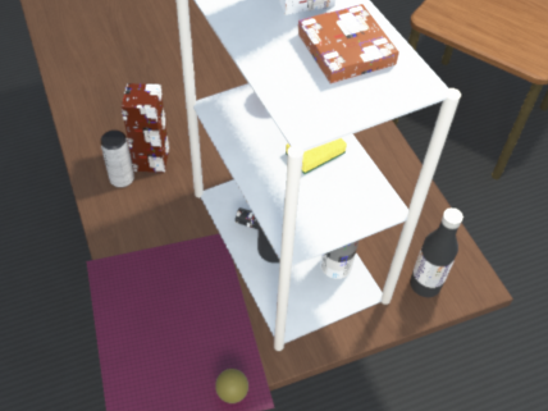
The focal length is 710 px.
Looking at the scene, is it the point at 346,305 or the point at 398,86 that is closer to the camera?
the point at 398,86

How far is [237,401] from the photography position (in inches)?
48.29

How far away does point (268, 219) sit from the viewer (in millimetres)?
1137

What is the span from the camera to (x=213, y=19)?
1.00m

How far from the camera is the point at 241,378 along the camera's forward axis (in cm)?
122.5

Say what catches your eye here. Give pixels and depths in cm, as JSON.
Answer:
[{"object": "can", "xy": [117, 158], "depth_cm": 142.8}, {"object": "bottle", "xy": [437, 256], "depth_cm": 127.3}, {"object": "box", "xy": [347, 42], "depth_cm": 94.0}]

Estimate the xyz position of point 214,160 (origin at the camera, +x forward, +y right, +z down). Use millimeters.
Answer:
(1562, -131, -99)

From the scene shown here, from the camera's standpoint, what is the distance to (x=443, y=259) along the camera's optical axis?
1273 mm

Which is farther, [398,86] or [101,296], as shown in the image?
[101,296]

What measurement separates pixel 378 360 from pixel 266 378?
0.78 metres

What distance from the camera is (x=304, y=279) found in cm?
139.3

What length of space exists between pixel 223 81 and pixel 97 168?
381 mm

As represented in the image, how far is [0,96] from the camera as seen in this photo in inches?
99.11

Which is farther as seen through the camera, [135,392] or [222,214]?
[222,214]

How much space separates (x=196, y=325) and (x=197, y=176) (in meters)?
0.30

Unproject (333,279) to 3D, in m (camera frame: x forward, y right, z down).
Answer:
(1.395, 0.114, 0.143)

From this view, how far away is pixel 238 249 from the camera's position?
56.19 inches

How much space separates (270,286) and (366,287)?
18.3 cm
